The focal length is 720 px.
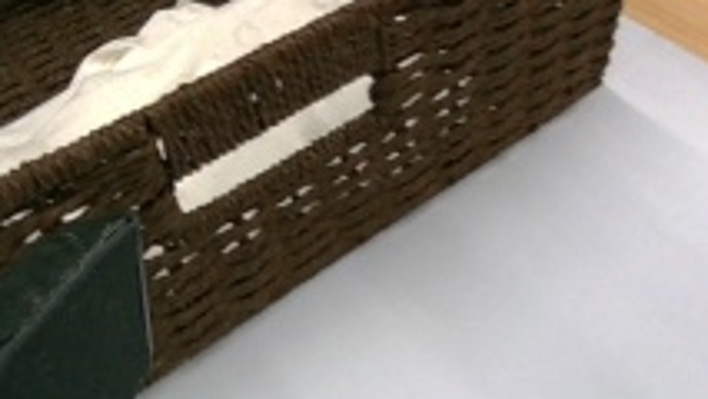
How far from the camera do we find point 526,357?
0.27 metres

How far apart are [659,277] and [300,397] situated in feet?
0.50

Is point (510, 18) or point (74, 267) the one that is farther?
point (510, 18)

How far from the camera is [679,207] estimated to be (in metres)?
0.32

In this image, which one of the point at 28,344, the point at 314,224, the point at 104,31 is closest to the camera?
the point at 28,344

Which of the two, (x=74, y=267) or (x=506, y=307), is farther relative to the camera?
(x=506, y=307)

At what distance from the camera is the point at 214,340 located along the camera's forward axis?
0.938 ft

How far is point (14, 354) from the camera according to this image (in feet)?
0.22

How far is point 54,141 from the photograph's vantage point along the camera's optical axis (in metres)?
0.32

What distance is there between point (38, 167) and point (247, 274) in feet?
0.33

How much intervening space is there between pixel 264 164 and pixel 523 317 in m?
0.12

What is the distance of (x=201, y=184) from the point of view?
1.012 feet

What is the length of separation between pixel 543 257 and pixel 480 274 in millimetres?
28

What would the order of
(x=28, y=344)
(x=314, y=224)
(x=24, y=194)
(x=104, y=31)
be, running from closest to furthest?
(x=28, y=344), (x=24, y=194), (x=314, y=224), (x=104, y=31)

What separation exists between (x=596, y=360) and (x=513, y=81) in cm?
12.1

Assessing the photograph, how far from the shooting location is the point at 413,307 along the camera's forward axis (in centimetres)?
29.1

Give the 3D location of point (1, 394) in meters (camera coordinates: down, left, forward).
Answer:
(0.017, 0.031, 0.065)

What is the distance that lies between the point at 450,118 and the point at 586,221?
78mm

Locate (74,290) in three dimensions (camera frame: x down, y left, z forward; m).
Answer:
(0.010, 0.030, 0.078)

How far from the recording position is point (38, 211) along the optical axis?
196 millimetres

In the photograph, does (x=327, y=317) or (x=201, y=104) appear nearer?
(x=201, y=104)

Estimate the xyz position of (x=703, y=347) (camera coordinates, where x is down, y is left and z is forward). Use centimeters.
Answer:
(5.7, -13.4, 27.0)

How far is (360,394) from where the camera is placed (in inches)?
10.58
